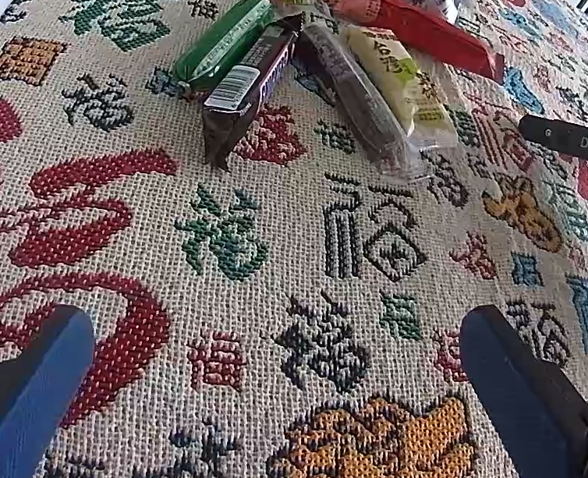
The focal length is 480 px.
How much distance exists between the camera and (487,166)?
0.887 ft

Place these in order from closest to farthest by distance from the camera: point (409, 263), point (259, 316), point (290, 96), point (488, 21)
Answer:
1. point (259, 316)
2. point (409, 263)
3. point (290, 96)
4. point (488, 21)

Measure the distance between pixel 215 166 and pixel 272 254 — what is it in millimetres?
46

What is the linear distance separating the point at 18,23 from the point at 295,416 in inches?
8.98

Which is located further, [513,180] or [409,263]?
[513,180]

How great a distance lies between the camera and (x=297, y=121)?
0.23 meters

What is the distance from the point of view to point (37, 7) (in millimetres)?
213

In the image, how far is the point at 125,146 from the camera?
0.19 m

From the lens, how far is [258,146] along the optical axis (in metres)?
0.22

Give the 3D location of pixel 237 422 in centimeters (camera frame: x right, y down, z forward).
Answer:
(-1.8, 6.0, 14.8)

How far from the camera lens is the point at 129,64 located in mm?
213

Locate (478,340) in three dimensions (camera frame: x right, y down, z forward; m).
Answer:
(0.043, 0.025, 0.106)

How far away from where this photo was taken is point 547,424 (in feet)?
0.24

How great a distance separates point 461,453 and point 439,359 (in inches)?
1.58

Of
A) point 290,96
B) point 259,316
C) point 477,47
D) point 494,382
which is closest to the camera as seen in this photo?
point 494,382

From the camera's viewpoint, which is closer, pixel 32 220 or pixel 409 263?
pixel 32 220

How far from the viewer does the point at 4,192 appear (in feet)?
0.51

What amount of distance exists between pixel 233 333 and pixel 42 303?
0.215 ft

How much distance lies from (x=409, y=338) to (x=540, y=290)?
95mm

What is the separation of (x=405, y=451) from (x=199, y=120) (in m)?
0.16

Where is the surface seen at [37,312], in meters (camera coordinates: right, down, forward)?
(-0.083, 0.026, 0.140)

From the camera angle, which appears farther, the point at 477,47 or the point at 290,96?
the point at 477,47

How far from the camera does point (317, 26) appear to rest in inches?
10.20
